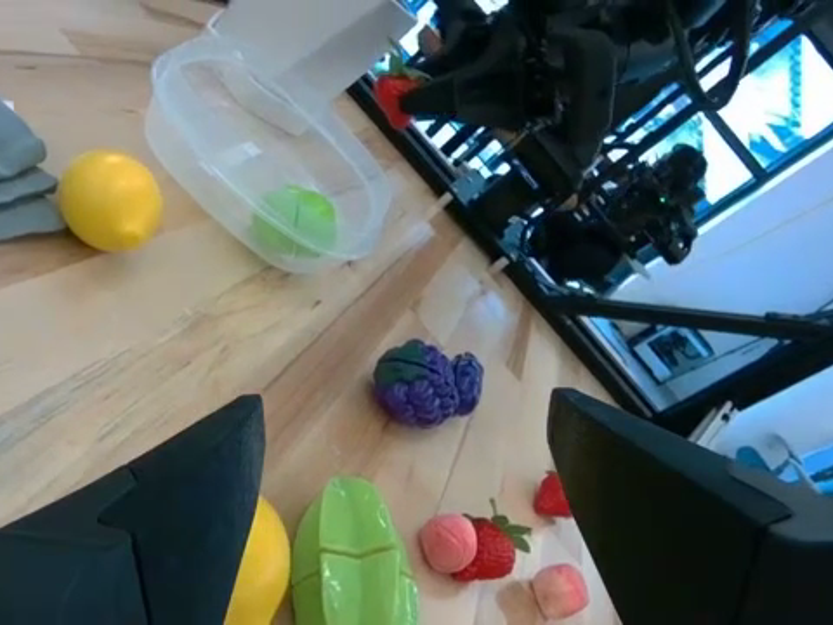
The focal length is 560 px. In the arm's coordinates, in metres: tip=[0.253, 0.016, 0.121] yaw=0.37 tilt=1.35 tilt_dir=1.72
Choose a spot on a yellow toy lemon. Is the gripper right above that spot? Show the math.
Yellow toy lemon: at (110, 197)
Going straight down, the gripper lands: below the picture
Gap right in the picture ≈ -0.065 m
Gap up in the picture ≈ 0.147 m
Picture right, in the arm's axes = (cos(yaw), sin(yaw)) = (cos(0.37), sin(0.37)) = (0.932, 0.362)
Picture up, in the arm's axes = (-sin(yaw), cos(yaw)) = (-0.362, 0.932)
Move = gap right × picture right + gap up × picture up = -0.065 × (0.932, 0.362) + 0.147 × (-0.362, 0.932) = (-0.114, 0.113) m
Goal = tip + move = (0.253, 0.016) + (-0.114, 0.113) = (0.139, 0.129) m
Distance to move = √((-0.114)² + 0.113²) = 0.161 m
Lined up (within 0.02 m)? 0.161 ≥ 0.02, so no
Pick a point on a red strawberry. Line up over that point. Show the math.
Red strawberry: at (504, 539)
Going straight down, the gripper lands: below the picture
Gap right in the picture ≈ 0.194 m
Gap up in the picture ≈ 0.093 m
Picture right, in the arm's axes = (cos(yaw), sin(yaw)) = (cos(0.37), sin(0.37)) = (0.932, 0.362)
Picture up, in the arm's axes = (-sin(yaw), cos(yaw)) = (-0.362, 0.932)
Move = gap right × picture right + gap up × picture up = 0.194 × (0.932, 0.362) + 0.093 × (-0.362, 0.932) = (0.147, 0.157) m
Goal = tip + move = (0.253, 0.016) + (0.147, 0.157) = (0.400, 0.173) m
Distance to move = √(0.147² + 0.157²) = 0.215 m
Lined up before the move (within 0.02 m)? 0.215 ≥ 0.02, so no
